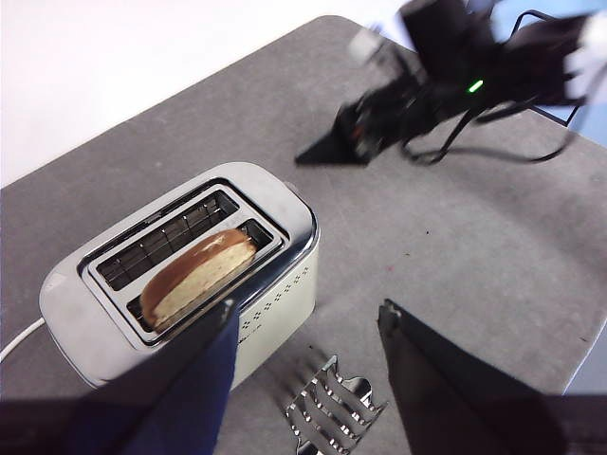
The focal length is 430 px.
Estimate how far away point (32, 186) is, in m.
0.679
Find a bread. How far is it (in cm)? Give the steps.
Location: (199, 270)
Endpoints: (143, 313), (247, 237)
Size in the image = sqrt((247 - 143)**2 + (313 - 237)**2) = 129 px
Physical size ~ 10.1 cm
Distance = focal length * physical size / size in the image = 430 * 10.1 / 129 = 33.7 cm
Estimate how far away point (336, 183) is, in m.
0.704
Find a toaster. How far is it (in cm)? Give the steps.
Location: (91, 291)
Endpoints: (75, 368), (314, 217)
Size in the image = sqrt((314 - 75)**2 + (368 - 217)**2) = 283 px
Physical size ~ 24.4 cm
Distance = focal length * physical size / size in the image = 430 * 24.4 / 283 = 37.1 cm
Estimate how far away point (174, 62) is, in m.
0.786
